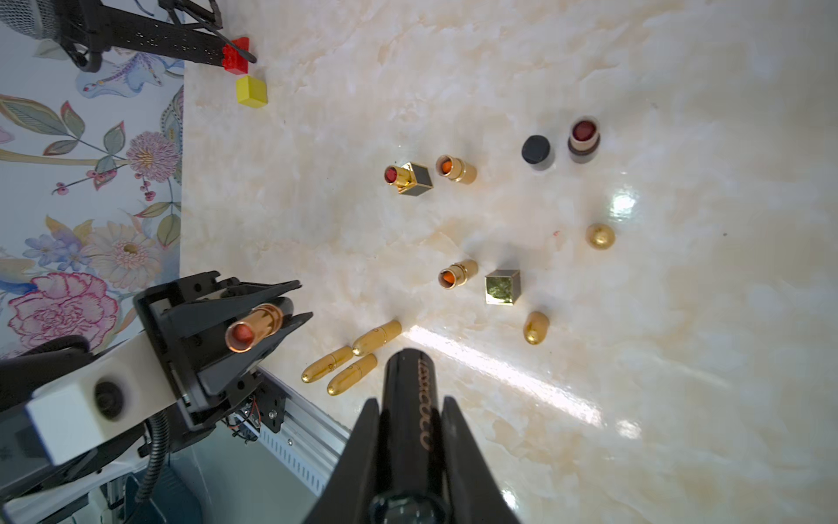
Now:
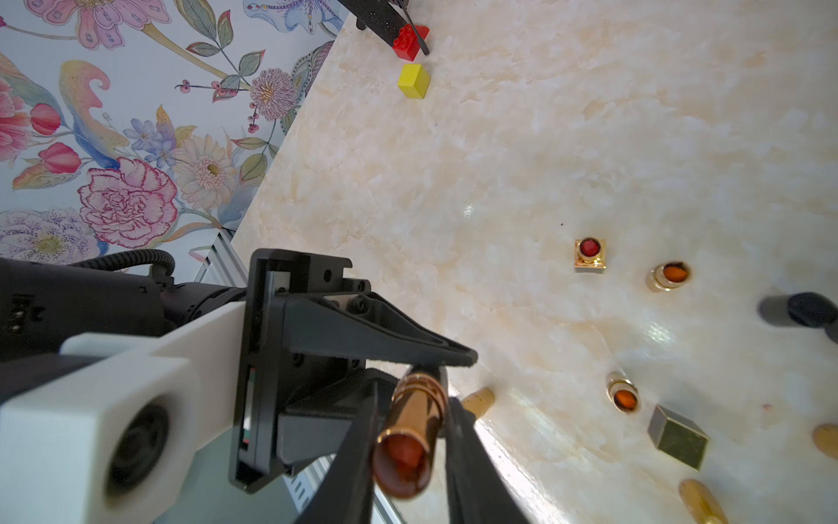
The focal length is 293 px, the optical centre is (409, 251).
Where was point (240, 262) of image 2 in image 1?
hidden
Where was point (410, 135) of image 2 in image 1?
[269, 140]
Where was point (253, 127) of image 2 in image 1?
[149, 195]
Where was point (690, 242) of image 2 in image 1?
[476, 132]
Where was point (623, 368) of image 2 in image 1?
[468, 254]
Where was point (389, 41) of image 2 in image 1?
[219, 64]
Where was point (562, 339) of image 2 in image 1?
[426, 254]
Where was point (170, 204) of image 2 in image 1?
[105, 298]
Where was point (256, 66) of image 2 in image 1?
[122, 139]
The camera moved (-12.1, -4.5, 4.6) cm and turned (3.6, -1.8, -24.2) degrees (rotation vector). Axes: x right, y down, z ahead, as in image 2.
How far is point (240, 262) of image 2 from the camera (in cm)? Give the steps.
Match in image 1: hidden, so can't triangulate
Depth ~ 57.4 cm
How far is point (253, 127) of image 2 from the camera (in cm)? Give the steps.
Match in image 1: (149, 195)
Lens distortion: small, but non-square pixels can throw off triangulation
Depth ~ 58.1 cm
